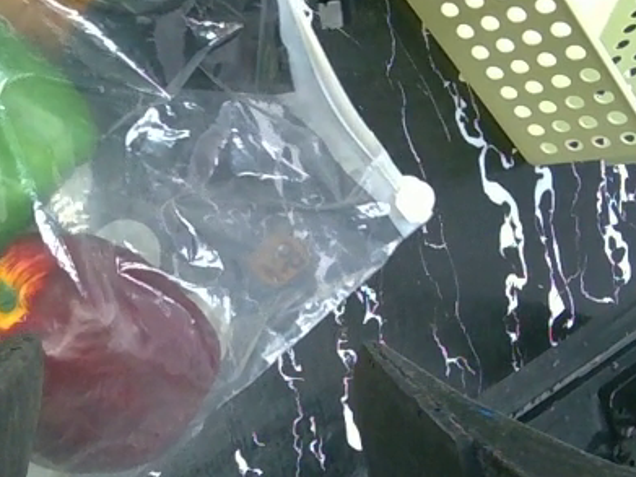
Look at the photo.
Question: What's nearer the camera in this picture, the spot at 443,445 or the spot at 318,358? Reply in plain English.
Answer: The spot at 443,445 sits closer.

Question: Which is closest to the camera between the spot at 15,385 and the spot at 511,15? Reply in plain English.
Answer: the spot at 15,385

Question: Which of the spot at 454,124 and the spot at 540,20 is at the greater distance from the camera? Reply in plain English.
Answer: The spot at 454,124 is deeper.

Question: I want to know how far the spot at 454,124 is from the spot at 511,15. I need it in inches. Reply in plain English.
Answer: That's roughly 2.8 in.

